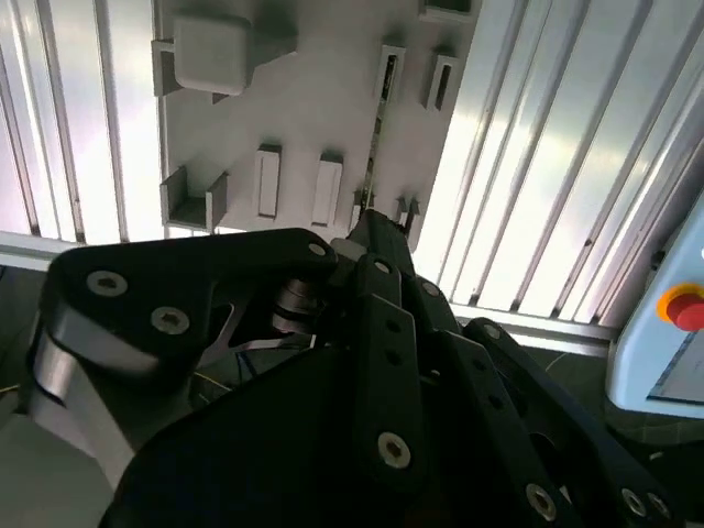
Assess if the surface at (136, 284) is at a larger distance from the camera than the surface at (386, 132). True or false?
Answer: False.
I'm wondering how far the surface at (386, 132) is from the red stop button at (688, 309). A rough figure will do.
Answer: 265 millimetres.
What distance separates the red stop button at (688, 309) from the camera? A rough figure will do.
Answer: 327 millimetres.
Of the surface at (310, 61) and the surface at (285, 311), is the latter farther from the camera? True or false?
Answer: False.
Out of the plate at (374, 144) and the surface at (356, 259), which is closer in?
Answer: The surface at (356, 259).
